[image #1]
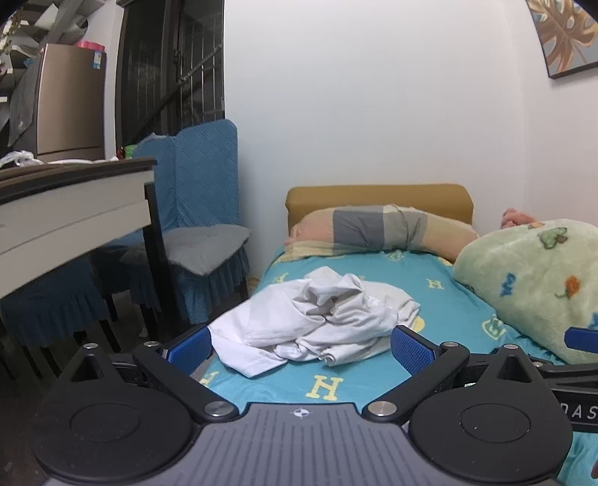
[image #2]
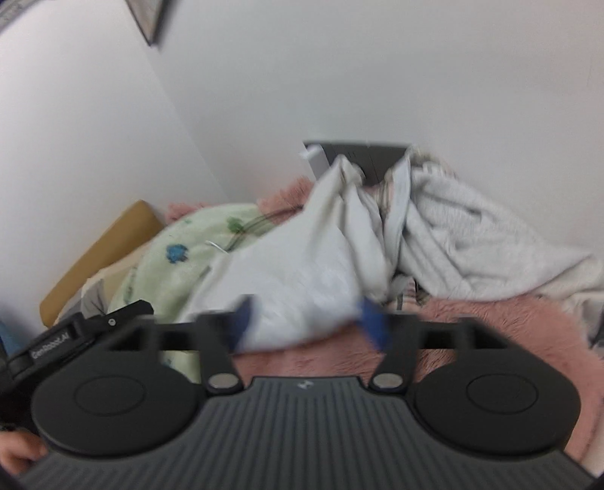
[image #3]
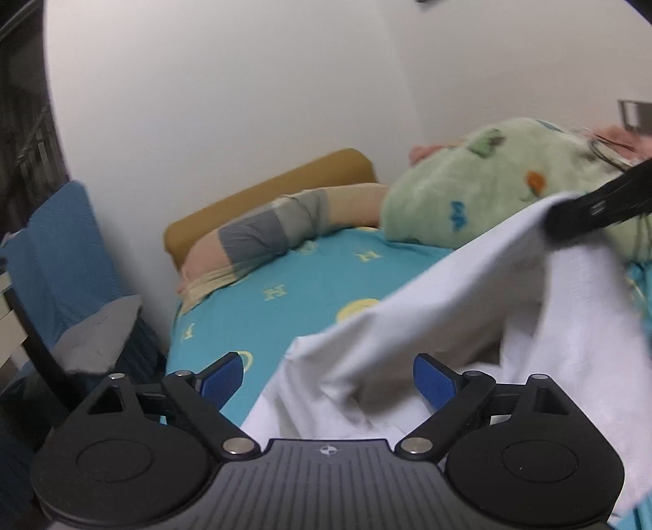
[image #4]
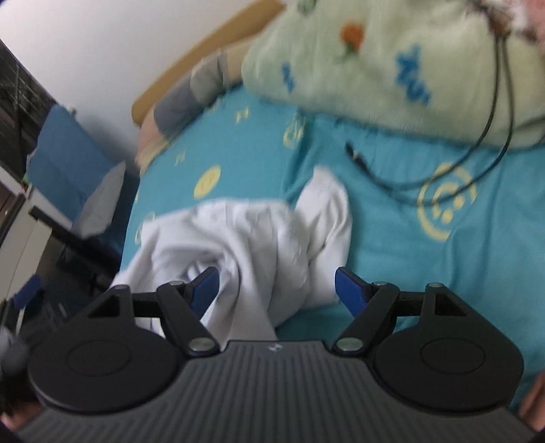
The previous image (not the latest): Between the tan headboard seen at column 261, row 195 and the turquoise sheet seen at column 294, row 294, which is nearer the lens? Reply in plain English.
For the turquoise sheet seen at column 294, row 294 versus the tan headboard seen at column 261, row 195, closer to the camera is the turquoise sheet.
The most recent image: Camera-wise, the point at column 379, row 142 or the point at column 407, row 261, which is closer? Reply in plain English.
Of the point at column 379, row 142 and the point at column 407, row 261, nearest the camera position is the point at column 407, row 261.
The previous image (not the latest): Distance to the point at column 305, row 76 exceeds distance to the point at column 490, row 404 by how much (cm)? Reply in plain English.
The point at column 305, row 76 sits deeper in the scene than the point at column 490, row 404, by 94.8 centimetres.
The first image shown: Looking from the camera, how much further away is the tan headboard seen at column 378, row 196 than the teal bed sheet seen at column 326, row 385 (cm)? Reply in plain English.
The additional distance from the camera to the tan headboard seen at column 378, row 196, beyond the teal bed sheet seen at column 326, row 385, is 76.6 centimetres.
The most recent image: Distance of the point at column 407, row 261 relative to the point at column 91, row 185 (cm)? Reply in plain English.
Straight-line distance, the point at column 91, row 185 to the point at column 407, row 261: 140.8 centimetres.
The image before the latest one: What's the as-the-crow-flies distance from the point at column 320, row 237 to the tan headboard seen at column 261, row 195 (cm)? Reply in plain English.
The point at column 320, row 237 and the tan headboard seen at column 261, row 195 sit about 37.1 centimetres from each other.
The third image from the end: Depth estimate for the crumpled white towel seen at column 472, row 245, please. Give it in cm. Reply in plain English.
The crumpled white towel seen at column 472, row 245 lies at roughly 23.7 centimetres from the camera.
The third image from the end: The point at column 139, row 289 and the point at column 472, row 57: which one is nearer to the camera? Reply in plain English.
From the camera's viewpoint, the closer of the point at column 139, row 289 and the point at column 472, row 57 is the point at column 472, row 57.
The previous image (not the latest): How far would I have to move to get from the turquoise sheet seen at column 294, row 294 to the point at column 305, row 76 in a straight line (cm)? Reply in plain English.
The distance from the turquoise sheet seen at column 294, row 294 to the point at column 305, row 76 is 100.3 centimetres.
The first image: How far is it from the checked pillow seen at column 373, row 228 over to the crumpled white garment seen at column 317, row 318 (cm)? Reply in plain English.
Straight-line distance, the checked pillow seen at column 373, row 228 to the crumpled white garment seen at column 317, row 318: 50.4 centimetres.
